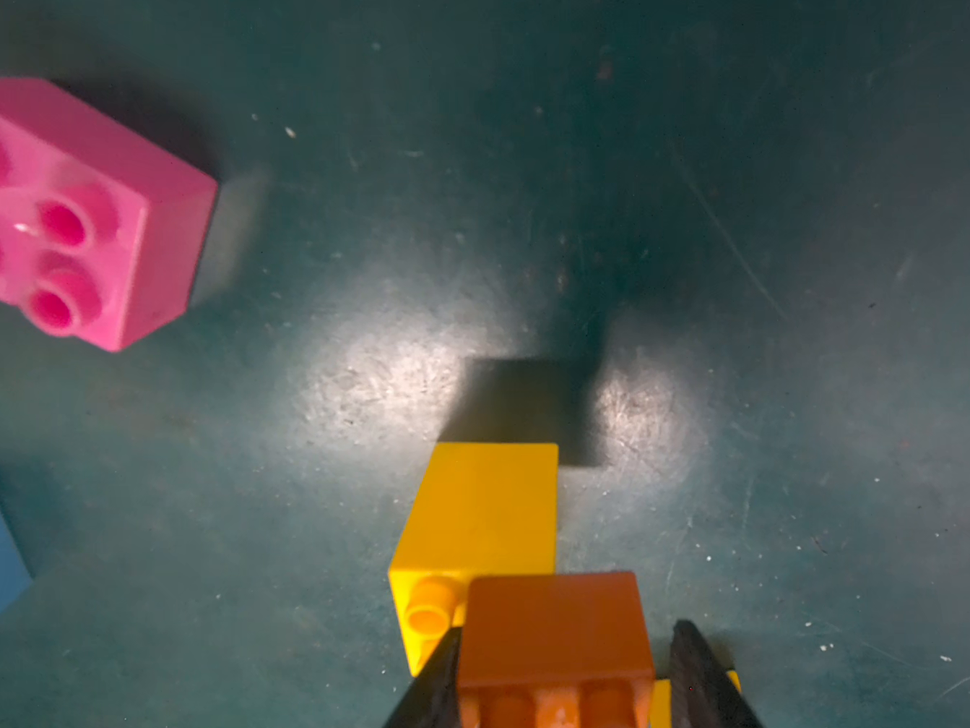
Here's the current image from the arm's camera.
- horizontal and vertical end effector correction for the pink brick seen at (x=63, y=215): left 0.083 metres, up 0.074 metres
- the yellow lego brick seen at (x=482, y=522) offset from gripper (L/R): left 0.017 metres
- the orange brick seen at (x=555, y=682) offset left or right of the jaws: left 0.001 metres
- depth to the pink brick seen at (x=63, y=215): 0.080 metres
